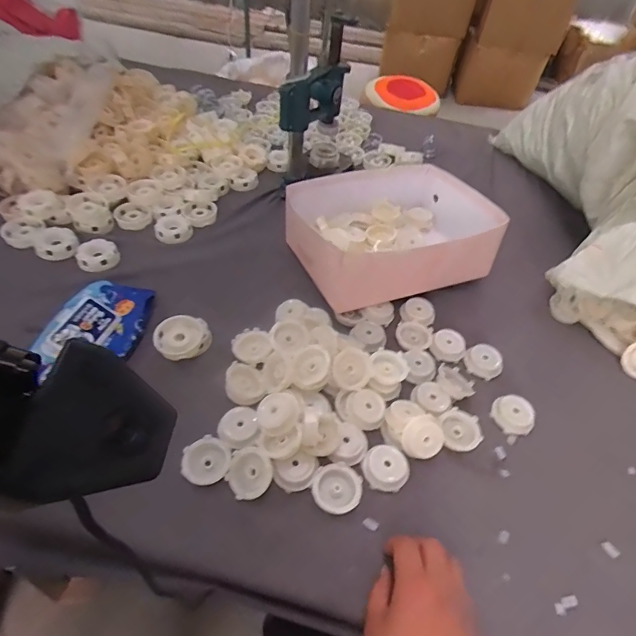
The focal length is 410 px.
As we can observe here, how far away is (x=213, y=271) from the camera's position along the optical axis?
721mm

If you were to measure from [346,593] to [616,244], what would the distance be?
1.936 feet

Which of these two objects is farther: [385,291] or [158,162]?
[158,162]

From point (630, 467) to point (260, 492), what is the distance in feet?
1.52

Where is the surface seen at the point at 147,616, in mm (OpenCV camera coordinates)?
(-399, 697, 959)

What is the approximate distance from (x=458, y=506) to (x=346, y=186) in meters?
0.55

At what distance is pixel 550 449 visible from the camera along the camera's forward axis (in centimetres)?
52.6

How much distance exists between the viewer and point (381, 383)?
0.54 metres

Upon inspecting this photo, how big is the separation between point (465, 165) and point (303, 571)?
3.067 ft

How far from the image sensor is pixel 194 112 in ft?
3.11

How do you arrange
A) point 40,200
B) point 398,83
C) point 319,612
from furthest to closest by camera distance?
point 398,83 > point 40,200 > point 319,612

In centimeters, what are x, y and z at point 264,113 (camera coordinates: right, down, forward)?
(-13.7, -51.9, 104.2)

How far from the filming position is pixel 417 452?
0.49 meters

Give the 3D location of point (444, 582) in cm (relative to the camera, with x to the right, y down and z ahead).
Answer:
(11.2, 23.4, 36.4)

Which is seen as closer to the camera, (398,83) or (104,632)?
(104,632)

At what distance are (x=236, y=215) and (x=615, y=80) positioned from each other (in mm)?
760

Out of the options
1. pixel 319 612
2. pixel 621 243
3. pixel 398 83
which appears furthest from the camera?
pixel 398 83

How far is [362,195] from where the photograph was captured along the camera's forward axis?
30.44 inches

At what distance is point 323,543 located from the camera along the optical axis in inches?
17.71

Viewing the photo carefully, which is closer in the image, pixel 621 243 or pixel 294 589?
pixel 294 589

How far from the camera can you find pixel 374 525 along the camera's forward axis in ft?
1.49

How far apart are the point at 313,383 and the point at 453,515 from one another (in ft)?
0.72

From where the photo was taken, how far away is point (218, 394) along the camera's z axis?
23.75 inches
